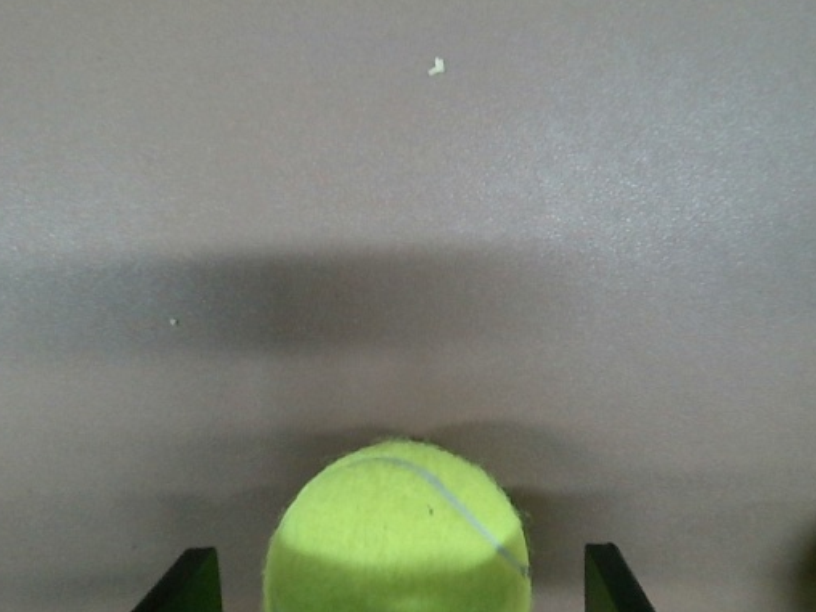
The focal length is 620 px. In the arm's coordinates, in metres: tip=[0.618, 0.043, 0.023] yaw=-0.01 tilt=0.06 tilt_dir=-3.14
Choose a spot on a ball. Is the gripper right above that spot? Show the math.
Ball: pixel (397, 575)
Where the gripper would land: (402, 558)
Offset right in the picture ≈ 0.003 m
Offset up in the picture ≈ 0.011 m (measured parallel to the ground, though from here the point appears below the landing spot)
Picture right, in the arm's axes = (cos(yaw), sin(yaw)) = (cos(-0.01), sin(-0.01)) = (1.000, -0.010)
Picture up, in the arm's axes = (-sin(yaw), cos(yaw)) = (0.010, 1.000)
Move = offset right · picture right + offset up · picture up = 0.003 · (1.000, -0.010) + 0.011 · (0.010, 1.000) = (0.003, 0.011) m
Goal = tip + move = (0.618, 0.043) + (0.003, 0.011) = (0.621, 0.054) m
Length of the move = √(0.003² + 0.011²) = 0.011 m
Lined up (within 0.02 m)? 0.011 < 0.02, so yes
